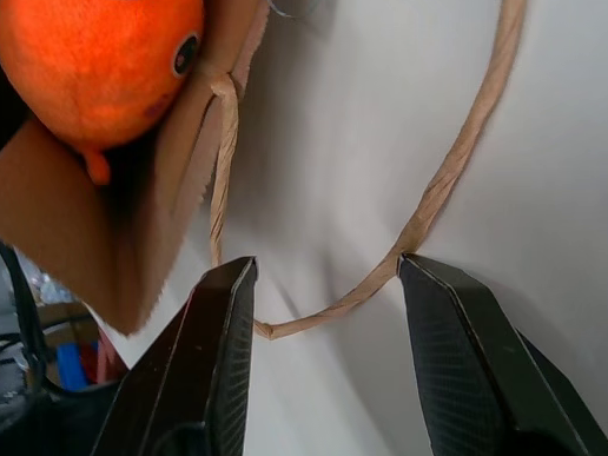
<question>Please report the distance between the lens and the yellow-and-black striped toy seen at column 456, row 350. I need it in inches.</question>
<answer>The camera can't see the yellow-and-black striped toy from here.</answer>
<question>Locate an orange toy and estimate the distance from the camera (inches).</question>
<answer>column 92, row 35, 4.2 in</answer>
